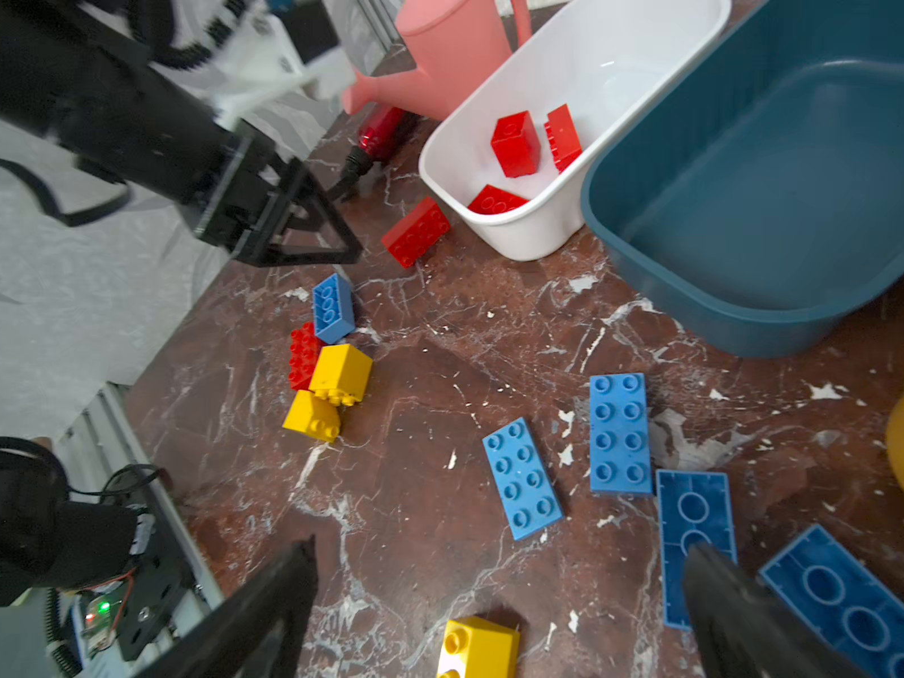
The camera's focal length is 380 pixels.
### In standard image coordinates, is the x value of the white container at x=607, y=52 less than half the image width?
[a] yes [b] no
[b]

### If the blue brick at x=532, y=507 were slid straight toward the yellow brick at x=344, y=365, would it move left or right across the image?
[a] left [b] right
[a]

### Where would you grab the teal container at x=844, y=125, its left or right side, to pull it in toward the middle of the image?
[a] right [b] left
[b]

